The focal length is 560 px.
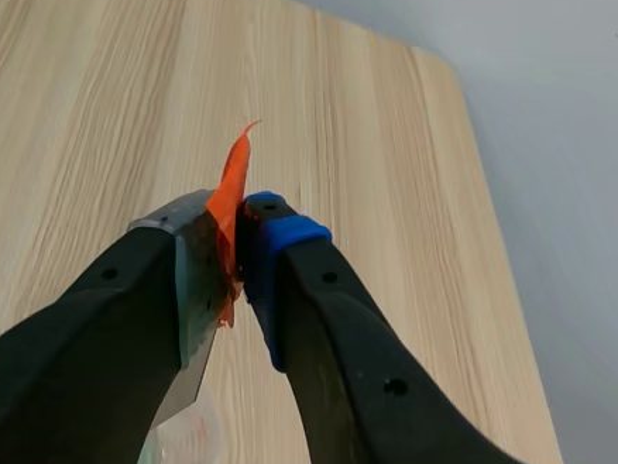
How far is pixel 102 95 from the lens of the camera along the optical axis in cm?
49.9

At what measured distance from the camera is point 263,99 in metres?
0.590

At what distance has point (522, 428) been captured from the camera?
0.516 metres

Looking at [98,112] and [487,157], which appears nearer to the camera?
[98,112]

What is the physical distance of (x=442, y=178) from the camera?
2.146 feet

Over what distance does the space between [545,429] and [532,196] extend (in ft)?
1.373

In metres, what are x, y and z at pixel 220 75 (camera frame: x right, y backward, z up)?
(-0.095, -0.582, 0.168)

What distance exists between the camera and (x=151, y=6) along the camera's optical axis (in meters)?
0.588

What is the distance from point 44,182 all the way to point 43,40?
16.2 centimetres

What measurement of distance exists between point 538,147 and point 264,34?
42.7 cm

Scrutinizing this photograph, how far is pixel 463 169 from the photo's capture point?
67.9 centimetres

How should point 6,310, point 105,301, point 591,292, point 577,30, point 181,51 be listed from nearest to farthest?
point 105,301
point 6,310
point 181,51
point 577,30
point 591,292

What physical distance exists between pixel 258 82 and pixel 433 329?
317 millimetres

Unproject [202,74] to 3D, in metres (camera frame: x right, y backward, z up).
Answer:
(-0.112, -0.571, 0.167)

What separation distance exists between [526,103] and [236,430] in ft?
1.987

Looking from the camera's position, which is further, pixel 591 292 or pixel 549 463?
pixel 591 292

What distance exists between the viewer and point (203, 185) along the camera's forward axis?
19.71 inches

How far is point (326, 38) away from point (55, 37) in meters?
0.333

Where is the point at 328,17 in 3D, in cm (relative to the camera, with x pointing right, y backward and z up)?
(2.5, -72.5, 28.7)

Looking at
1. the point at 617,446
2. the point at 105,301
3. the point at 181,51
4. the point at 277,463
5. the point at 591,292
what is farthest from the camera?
the point at 617,446

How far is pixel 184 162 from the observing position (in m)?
0.503

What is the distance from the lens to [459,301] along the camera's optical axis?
564 mm

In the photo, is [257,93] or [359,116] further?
[359,116]
